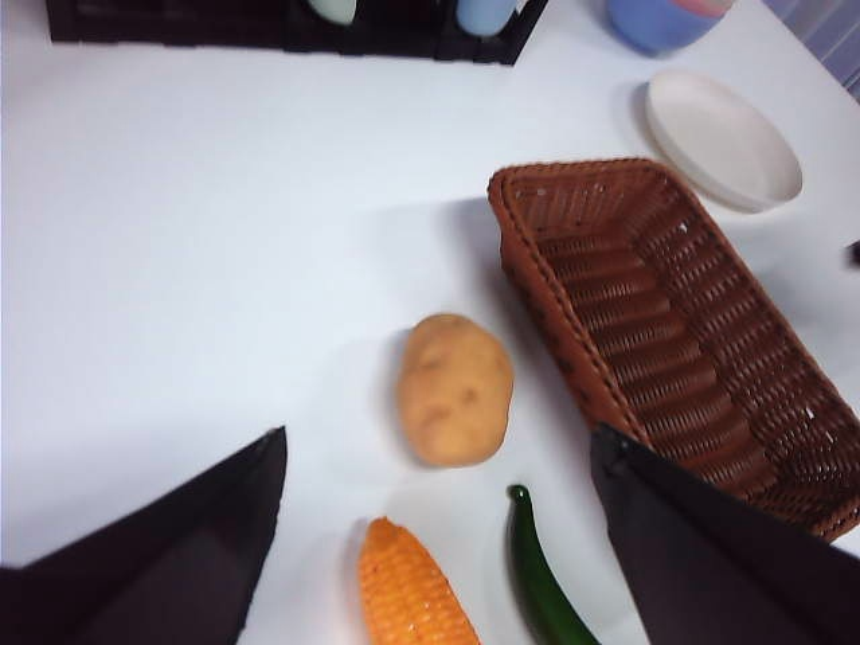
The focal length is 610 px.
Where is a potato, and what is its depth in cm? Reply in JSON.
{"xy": [456, 391], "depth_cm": 31.6}
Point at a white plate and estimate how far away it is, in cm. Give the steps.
Location: (722, 139)
Endpoints: (650, 79), (784, 204)
Size in the image = √((784 − 650)² + (204 − 79)²) = 183 px
Actual size ≈ 19.4 cm
Depth = focal length × actual size / size in the image = 610 × 19.4 / 183 = 64.7 cm
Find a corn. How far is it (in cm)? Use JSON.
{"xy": [409, 599], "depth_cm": 27.0}
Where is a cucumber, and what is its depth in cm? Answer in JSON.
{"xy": [543, 586], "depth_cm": 31.6}
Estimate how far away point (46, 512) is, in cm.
28.2
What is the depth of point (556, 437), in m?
0.402
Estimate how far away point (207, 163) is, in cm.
42.2
